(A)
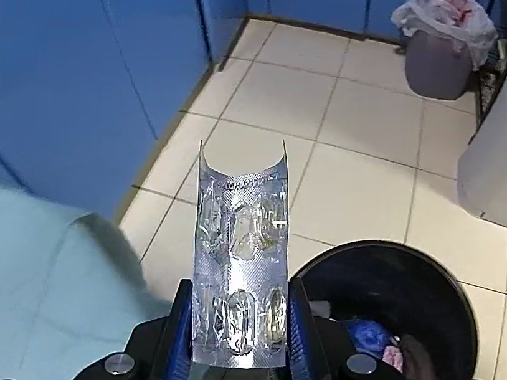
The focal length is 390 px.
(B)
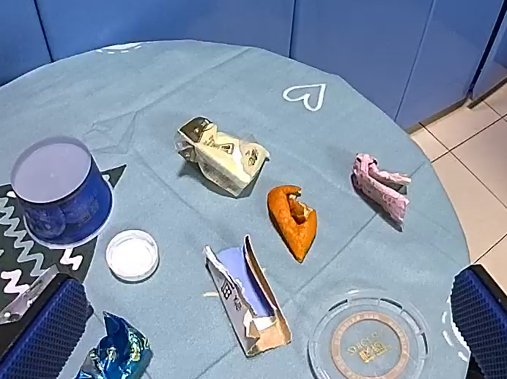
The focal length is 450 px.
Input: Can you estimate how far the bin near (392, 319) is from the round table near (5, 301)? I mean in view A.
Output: Straight line: 50.7 cm.
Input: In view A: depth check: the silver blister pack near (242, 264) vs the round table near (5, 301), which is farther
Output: My answer is the round table.
